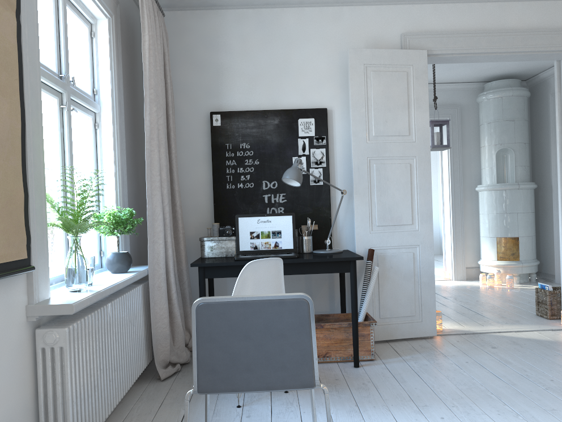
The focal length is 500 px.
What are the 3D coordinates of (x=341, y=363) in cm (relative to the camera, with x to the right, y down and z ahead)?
(43, 107, 351)

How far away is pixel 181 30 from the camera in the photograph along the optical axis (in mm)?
4116

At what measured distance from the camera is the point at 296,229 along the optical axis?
154 inches

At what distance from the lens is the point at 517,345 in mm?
3792

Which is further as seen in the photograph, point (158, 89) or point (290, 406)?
point (158, 89)

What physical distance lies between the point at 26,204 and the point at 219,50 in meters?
2.58

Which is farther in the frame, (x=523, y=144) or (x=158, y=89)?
(x=523, y=144)

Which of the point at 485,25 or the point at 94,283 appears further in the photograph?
the point at 485,25

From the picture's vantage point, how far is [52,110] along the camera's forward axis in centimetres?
261

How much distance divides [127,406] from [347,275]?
201 cm

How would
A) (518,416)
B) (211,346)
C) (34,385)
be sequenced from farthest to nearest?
(518,416) → (34,385) → (211,346)

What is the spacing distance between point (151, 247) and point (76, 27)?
1398 millimetres

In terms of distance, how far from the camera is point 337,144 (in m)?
4.15

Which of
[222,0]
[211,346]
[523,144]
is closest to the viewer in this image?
[211,346]

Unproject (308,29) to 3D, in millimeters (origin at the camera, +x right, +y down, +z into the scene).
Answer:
(226, -1485, 4146)

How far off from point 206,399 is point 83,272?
798mm

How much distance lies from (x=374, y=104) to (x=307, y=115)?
1.77ft

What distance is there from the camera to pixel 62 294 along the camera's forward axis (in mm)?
2221

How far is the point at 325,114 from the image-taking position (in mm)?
4091

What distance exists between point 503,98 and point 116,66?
5.33m

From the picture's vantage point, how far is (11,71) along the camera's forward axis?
185cm

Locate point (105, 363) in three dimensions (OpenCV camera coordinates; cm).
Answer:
(-86, 75, 244)

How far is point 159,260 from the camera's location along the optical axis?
3305 millimetres
